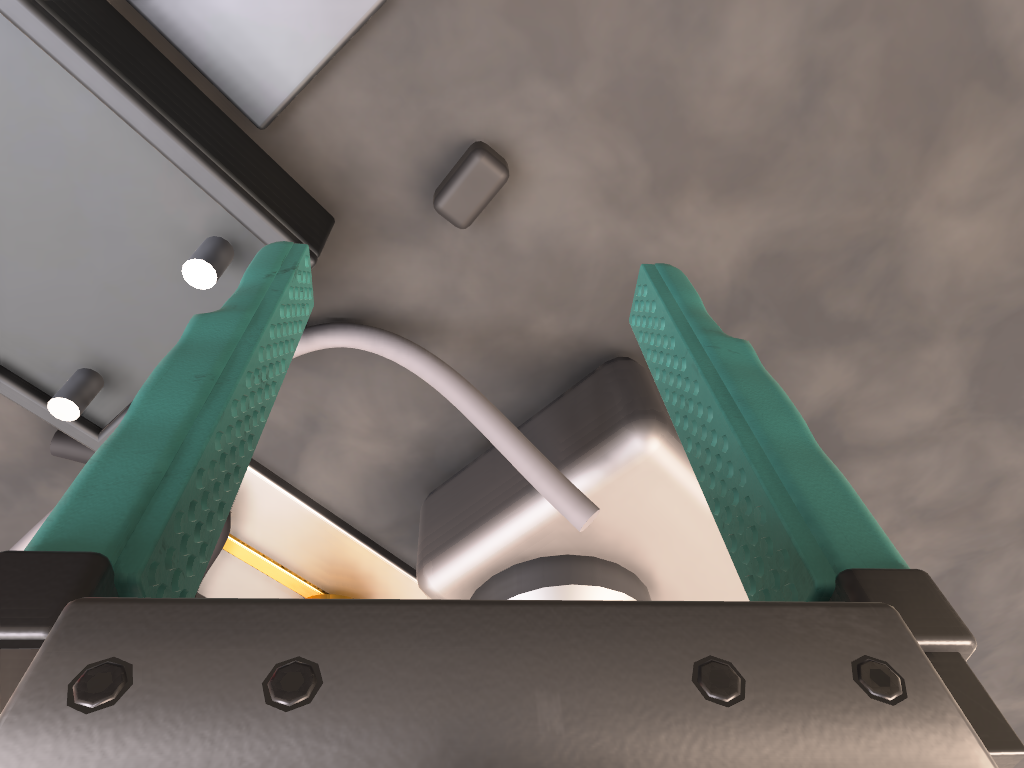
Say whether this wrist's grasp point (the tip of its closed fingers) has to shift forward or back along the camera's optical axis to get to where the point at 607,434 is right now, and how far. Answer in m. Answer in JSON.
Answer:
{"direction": "forward", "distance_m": 0.079}

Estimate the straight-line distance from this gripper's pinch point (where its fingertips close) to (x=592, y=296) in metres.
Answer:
0.111

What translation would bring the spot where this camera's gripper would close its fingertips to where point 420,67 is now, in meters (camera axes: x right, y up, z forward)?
(-0.021, 0.079, 0.051)

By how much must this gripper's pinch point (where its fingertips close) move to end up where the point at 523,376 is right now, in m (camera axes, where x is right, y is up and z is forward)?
(0.014, -0.022, 0.122)

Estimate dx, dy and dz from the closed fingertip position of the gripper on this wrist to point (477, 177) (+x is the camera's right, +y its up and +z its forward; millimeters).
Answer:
(-3, 45, 56)

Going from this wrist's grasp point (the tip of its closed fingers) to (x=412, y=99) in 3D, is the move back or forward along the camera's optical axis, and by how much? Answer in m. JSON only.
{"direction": "forward", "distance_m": 0.056}

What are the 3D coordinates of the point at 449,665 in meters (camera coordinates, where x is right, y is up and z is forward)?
(-0.005, -0.025, 0.057)

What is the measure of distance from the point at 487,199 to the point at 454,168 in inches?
0.63

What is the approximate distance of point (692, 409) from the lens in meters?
0.126

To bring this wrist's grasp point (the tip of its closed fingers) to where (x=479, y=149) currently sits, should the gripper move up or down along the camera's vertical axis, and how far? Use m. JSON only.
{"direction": "up", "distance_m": 0.053}

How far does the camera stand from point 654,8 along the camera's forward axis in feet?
0.695

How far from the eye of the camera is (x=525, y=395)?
294 millimetres

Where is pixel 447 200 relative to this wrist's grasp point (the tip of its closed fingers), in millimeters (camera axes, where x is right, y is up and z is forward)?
(-13, 38, 60)

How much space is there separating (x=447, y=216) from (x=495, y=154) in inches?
1.05

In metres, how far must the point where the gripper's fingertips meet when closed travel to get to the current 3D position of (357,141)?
0.097

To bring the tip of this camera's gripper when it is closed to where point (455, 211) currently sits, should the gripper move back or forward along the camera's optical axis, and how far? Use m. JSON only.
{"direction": "forward", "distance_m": 0.063}

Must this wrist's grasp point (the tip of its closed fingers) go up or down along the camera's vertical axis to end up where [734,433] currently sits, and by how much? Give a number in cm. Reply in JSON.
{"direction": "down", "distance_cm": 3.3}

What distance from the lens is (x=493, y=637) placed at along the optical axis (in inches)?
2.37

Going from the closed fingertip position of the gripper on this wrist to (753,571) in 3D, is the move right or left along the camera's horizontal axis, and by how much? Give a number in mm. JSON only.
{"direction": "right", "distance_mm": 45}

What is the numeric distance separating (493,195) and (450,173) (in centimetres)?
1.7
